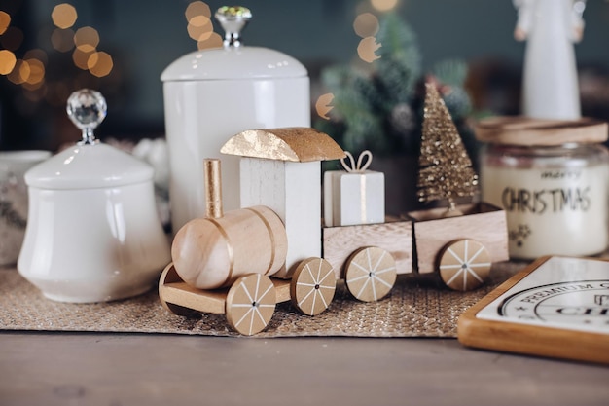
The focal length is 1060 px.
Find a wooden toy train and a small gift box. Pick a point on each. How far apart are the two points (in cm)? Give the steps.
Wooden toy train: pixel (307, 244), depth ≈ 74.8 cm
Small gift box: pixel (354, 193), depth ≈ 77.1 cm
Gap across the image ≈ 5.0 cm
Depth gap = 77.1 − 74.8 = 2.3 cm
Total distance = √(gap across the image² + depth gap²) = √(5.0² + 2.3²) = 5.5 cm
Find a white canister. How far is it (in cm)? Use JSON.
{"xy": [225, 110], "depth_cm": 80.5}
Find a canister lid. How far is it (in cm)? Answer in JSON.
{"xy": [232, 57], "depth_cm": 80.9}
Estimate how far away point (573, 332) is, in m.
0.650
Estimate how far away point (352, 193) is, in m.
0.770
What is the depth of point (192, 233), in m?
0.694
